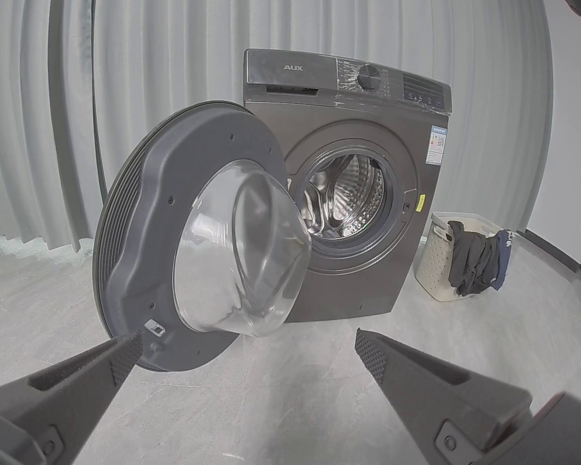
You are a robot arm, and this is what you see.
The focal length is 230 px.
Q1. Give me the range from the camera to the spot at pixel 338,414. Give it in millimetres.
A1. 544 millimetres, roughly.

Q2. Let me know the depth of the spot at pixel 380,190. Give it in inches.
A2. Roughly 28.4 inches from the viewpoint.

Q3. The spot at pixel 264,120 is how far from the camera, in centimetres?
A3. That's 49.5 centimetres.

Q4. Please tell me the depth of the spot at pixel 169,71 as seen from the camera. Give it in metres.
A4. It's roughly 0.781 metres from the lens.

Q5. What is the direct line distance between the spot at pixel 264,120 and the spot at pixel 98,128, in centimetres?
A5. Roughly 89.1 centimetres in a straight line.

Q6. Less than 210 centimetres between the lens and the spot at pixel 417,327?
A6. yes

